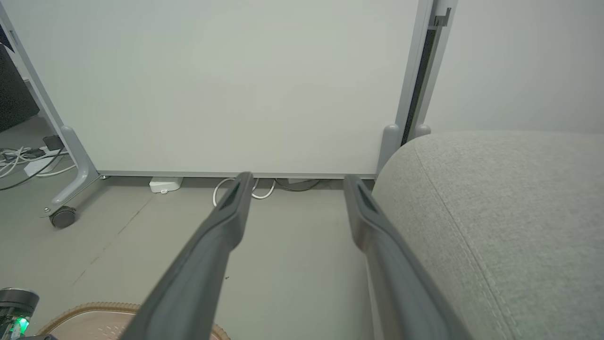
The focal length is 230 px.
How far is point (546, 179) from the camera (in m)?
0.210
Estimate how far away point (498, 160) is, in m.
0.248
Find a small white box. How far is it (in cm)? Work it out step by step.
Location: (165, 184)
Endpoints: (149, 185), (180, 185)
Span in the image = 180 - 149 = 31 px
True span ~ 9.9 cm
Depth = focal length * true span / span in the image = 230 * 9.9 / 31 = 73.5 cm
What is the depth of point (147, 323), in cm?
5.1
